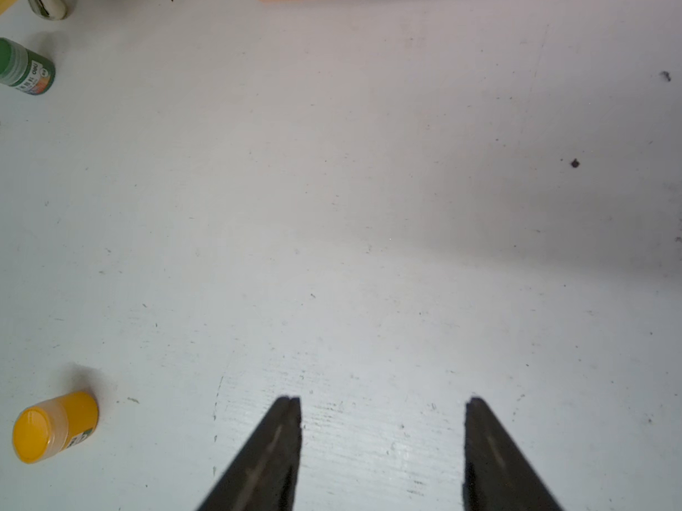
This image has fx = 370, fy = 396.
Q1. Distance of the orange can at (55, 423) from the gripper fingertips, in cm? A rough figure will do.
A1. 27

